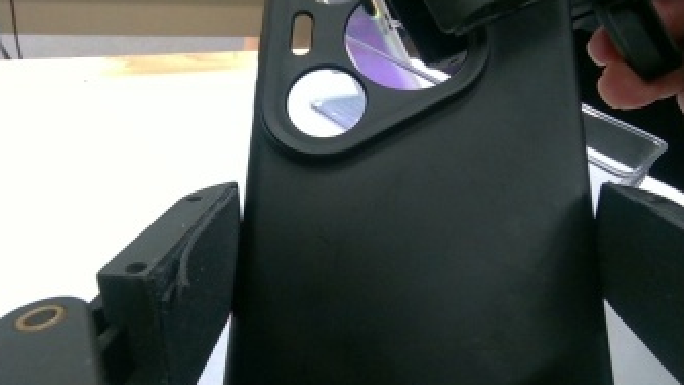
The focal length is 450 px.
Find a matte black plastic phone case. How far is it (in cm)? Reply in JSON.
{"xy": [416, 340], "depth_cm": 8.1}
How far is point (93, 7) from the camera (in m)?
1.271
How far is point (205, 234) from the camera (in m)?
0.076
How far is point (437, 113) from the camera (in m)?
0.096
